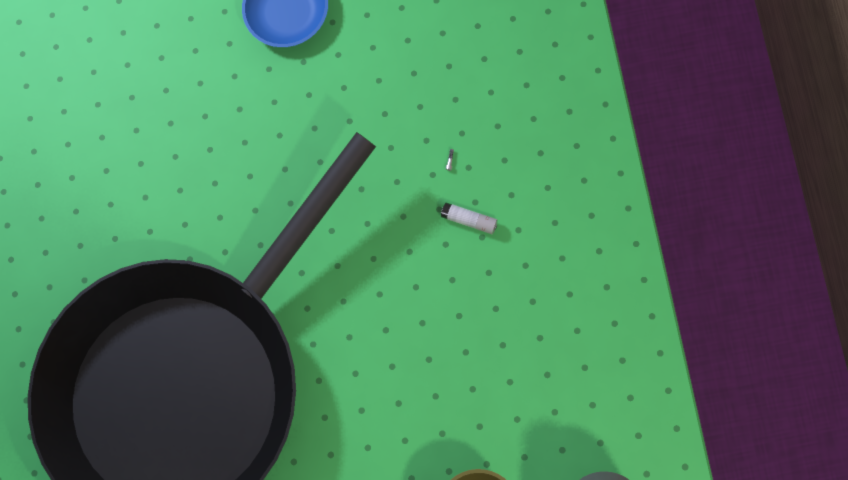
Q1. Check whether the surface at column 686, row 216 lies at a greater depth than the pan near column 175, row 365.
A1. yep

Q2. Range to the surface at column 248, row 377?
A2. 1.32 m

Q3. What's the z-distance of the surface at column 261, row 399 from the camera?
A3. 1.32 m

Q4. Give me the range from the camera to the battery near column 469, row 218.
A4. 1.32 m

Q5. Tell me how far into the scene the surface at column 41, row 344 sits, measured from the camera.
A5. 1.31 m

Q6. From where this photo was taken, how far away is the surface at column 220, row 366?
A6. 1.33 m

